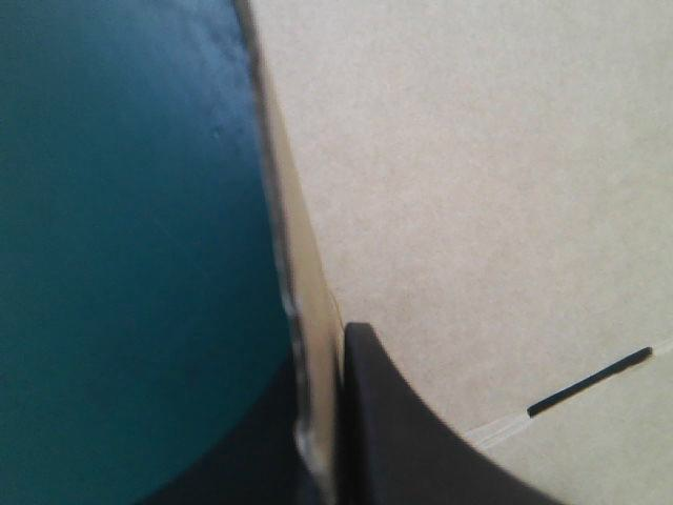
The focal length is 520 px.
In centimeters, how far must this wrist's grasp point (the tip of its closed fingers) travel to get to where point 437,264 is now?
10.1

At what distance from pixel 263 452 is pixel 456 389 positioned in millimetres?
164

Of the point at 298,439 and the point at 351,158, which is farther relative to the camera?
the point at 351,158

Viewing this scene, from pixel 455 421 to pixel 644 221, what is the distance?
0.112 metres

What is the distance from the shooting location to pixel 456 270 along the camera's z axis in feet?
0.693

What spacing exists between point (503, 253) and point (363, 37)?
0.334 ft

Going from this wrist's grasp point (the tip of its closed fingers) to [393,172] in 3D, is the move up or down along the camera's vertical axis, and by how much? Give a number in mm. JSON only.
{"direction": "up", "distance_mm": 53}

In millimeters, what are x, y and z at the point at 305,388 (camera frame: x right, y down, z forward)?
(-4, 27, 88)

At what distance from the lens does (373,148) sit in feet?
0.672

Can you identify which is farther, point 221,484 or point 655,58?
point 655,58

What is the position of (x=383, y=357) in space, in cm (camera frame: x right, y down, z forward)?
(1.0, 2.5, 9.9)

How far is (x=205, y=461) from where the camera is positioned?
68 millimetres

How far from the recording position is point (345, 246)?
0.209m

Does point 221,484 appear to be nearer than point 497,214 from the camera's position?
Yes

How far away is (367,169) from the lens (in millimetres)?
206

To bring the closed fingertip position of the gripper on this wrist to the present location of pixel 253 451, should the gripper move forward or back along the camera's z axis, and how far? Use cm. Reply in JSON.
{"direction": "back", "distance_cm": 5.0}

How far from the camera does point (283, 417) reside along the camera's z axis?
0.079 meters

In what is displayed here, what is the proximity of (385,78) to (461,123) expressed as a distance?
35 millimetres

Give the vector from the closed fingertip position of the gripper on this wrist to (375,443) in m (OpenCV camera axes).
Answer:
(0.004, -0.002, -0.048)

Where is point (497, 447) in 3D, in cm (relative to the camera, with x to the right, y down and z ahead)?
(7.0, 9.3, 22.0)

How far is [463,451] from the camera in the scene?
6.9cm

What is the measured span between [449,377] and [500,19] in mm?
143

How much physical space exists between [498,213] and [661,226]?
6.7cm

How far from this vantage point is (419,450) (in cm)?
7.0

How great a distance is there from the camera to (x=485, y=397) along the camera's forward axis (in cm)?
21.8
